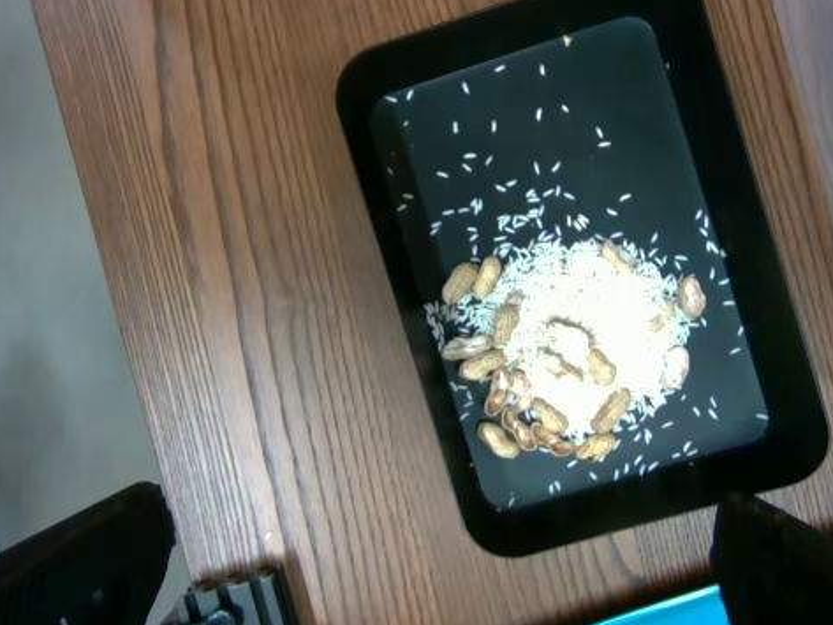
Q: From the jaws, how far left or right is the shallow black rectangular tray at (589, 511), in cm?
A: right by 8
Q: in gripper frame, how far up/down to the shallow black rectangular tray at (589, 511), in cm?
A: down by 17
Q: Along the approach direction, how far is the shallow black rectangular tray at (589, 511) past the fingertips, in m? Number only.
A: 0.17
